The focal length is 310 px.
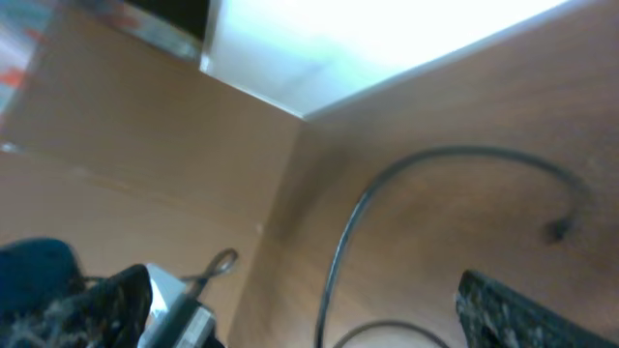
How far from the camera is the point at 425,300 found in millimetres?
384

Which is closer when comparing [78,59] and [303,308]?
[303,308]

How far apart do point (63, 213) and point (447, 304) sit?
0.962 metres

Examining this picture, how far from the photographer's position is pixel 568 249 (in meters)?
0.270

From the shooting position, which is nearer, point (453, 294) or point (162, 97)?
point (453, 294)

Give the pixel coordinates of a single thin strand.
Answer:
(381, 180)

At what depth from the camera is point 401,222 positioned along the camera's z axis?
1.549 feet

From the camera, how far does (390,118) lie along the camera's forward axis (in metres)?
0.606

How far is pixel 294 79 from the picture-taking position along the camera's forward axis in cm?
84.4

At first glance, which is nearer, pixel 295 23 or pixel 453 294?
pixel 453 294

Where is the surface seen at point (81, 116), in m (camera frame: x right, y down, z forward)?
(-0.626, -0.157, 0.865)

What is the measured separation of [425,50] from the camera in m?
0.530

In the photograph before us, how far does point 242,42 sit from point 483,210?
62.3 cm

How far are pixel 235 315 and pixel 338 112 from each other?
717 millimetres

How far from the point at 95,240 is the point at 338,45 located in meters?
0.833

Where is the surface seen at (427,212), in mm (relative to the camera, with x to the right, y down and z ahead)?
(167, 54, 431)

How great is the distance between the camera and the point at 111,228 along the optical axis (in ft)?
2.926

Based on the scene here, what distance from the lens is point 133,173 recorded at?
0.915 meters
